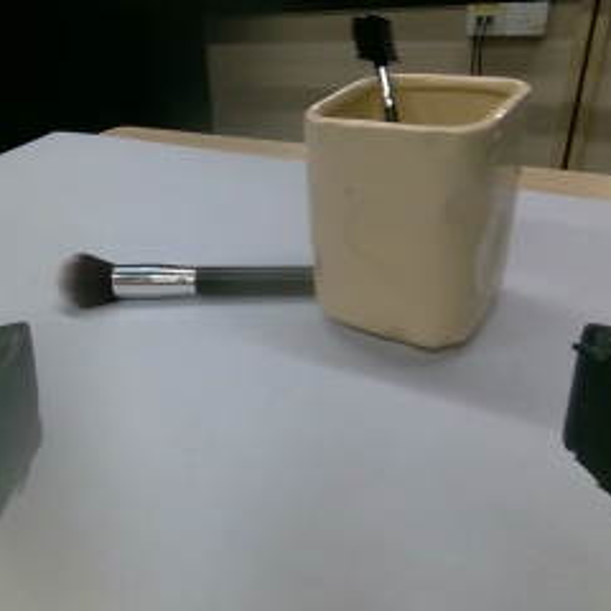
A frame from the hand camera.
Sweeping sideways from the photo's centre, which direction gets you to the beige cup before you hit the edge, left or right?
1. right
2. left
1. right
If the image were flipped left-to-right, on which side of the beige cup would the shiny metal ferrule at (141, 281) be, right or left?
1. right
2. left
1. right
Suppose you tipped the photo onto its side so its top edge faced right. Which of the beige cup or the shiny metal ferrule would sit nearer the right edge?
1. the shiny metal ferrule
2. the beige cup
2. the beige cup
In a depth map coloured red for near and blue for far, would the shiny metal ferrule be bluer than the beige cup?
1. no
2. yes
2. yes
